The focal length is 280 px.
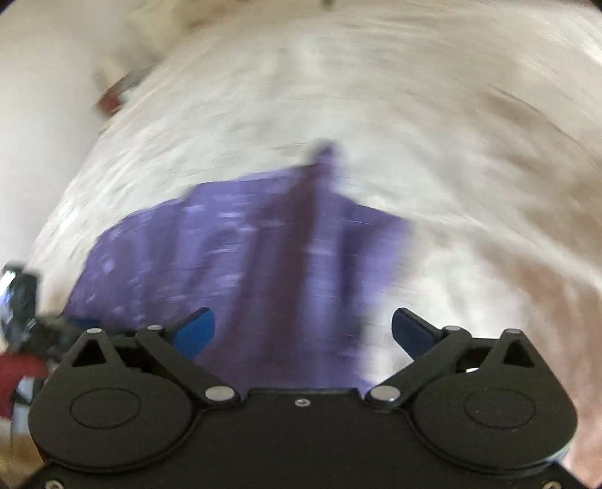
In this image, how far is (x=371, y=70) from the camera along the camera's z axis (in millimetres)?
376

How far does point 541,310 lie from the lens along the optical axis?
13.5 cm

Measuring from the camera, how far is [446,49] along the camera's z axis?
31.9 centimetres

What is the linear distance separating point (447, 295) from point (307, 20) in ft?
3.065

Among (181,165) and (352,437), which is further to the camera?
(181,165)

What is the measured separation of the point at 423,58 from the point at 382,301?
395 millimetres

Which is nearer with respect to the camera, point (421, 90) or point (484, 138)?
point (484, 138)

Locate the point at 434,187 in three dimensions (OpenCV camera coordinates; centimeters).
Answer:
(11.6, -6.1, 22.9)

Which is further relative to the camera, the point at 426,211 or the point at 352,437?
the point at 426,211

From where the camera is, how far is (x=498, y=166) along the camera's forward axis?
7.81 inches

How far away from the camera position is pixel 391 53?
38.6 centimetres

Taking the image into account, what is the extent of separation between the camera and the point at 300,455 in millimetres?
41

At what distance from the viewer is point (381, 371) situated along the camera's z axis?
0.578 feet

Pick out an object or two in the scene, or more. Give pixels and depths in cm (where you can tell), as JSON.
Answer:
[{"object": "bedspread", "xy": [451, 150], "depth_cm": 23.3}, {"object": "garment", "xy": [244, 263]}]

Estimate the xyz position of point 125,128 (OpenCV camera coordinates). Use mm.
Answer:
(-664, -462, 790)

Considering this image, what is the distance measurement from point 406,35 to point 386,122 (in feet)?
1.032

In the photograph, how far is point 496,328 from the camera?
152 millimetres

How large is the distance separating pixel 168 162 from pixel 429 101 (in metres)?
0.470
